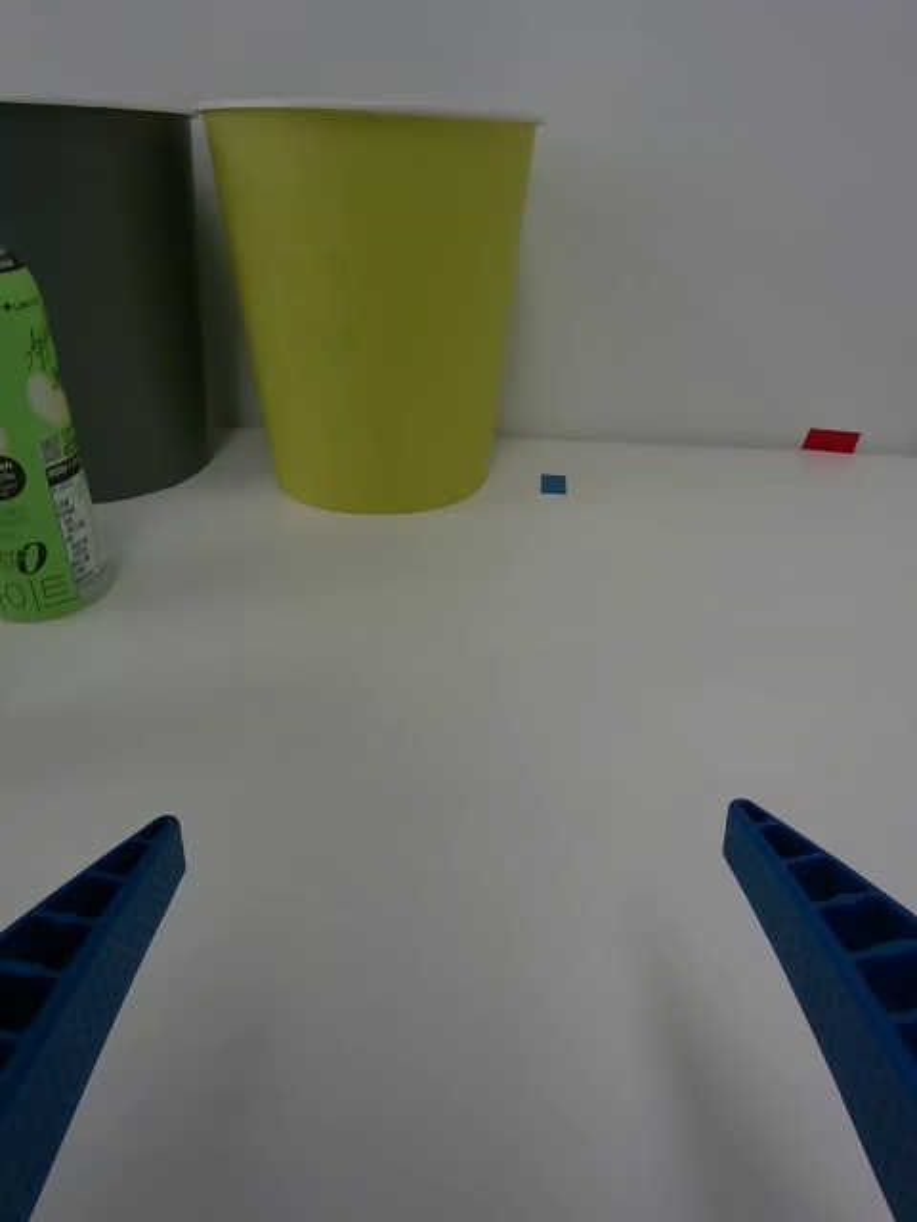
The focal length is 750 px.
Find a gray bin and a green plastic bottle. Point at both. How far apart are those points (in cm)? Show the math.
Gray bin: pixel (106, 222), depth ≈ 42.6 cm
Green plastic bottle: pixel (48, 554), depth ≈ 36.1 cm
Difference across the image ≈ 19.6 cm
Depth difference = 42.6 - 36.1 = 6.5 cm
Straight-line distance = √(difference across the image² + depth difference²) = √(19.6² + 6.5²) = 20.6 cm
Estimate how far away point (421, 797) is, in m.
0.282
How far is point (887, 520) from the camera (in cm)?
51.8
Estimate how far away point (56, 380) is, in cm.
34.3
